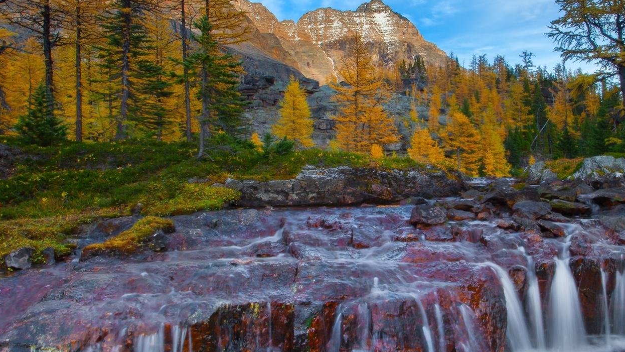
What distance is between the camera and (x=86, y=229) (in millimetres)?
9657

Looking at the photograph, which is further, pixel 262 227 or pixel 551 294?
pixel 262 227

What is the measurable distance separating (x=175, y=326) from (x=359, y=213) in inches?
257

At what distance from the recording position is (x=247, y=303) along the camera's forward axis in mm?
5564

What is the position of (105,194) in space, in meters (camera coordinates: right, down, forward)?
(-6.19, 0.45, 12.47)

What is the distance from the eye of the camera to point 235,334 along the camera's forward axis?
5.46m

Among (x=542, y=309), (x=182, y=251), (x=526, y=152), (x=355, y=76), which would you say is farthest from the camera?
(x=526, y=152)

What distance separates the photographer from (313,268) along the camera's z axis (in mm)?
6720

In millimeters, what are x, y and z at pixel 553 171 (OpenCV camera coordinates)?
(13537, -208, 18990)

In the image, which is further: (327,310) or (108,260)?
(108,260)

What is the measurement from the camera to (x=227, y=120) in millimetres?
24080

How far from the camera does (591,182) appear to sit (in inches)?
560

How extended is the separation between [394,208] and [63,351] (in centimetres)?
861

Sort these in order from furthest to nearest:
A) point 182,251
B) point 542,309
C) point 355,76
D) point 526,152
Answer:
point 526,152
point 355,76
point 182,251
point 542,309

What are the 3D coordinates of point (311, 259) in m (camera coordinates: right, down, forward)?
(0.06, 1.56, 7.36)

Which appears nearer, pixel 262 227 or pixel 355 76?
pixel 262 227

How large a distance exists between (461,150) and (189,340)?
5728 centimetres

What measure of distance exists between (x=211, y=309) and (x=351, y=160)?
1072 centimetres

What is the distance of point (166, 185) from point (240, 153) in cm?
378

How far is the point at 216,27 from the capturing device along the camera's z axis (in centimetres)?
1929

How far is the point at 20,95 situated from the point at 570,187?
36120mm

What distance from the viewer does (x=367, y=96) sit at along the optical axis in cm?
3246

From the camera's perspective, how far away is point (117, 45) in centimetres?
2382
